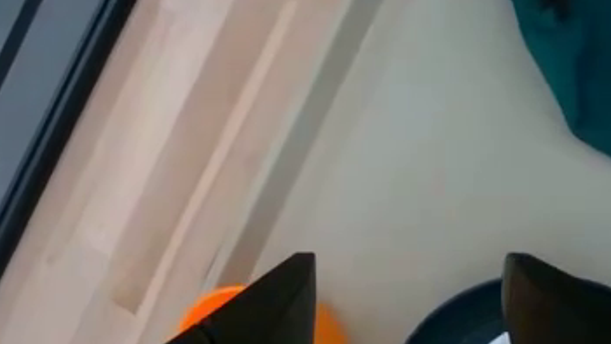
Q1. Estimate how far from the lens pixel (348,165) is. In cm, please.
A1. Somewhere near 41.8 centimetres.

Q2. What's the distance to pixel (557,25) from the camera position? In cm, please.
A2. Roughly 36.0 centimetres from the viewpoint.

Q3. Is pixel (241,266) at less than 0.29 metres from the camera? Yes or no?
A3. No.

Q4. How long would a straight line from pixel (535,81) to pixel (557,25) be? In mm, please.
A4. roughly 39 millimetres

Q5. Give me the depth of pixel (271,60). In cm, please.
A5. Roughly 46.6 centimetres from the viewpoint.

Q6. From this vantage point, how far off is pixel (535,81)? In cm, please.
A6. 37.9 centimetres or so.

